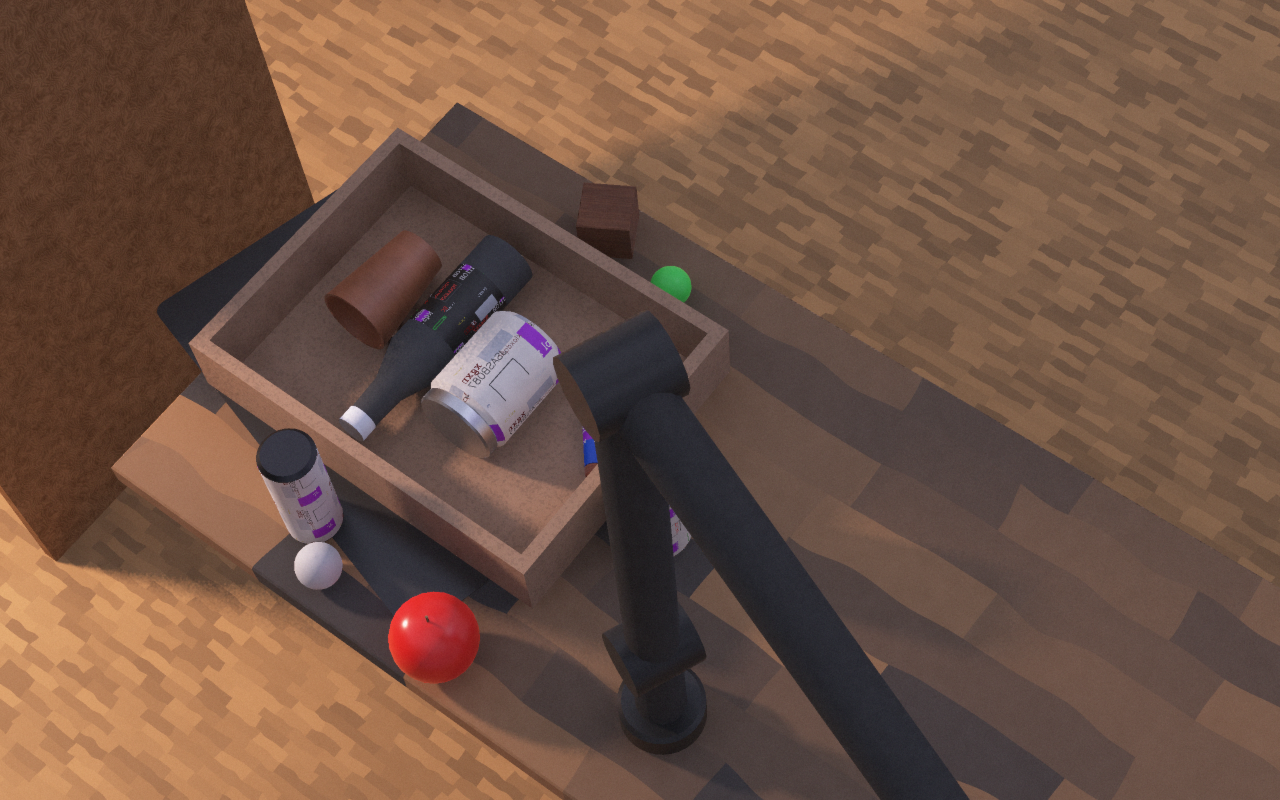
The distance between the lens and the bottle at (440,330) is one hundred ninety-one centimetres.
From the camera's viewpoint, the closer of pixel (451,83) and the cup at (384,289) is the cup at (384,289).
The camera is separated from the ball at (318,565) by one hundred eighty-three centimetres.
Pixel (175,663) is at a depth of two hundred fifty centimetres.
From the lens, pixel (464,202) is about two hundred one centimetres away.
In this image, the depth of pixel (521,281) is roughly one hundred ninety-six centimetres.
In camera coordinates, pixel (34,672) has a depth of two hundred fifty centimetres.
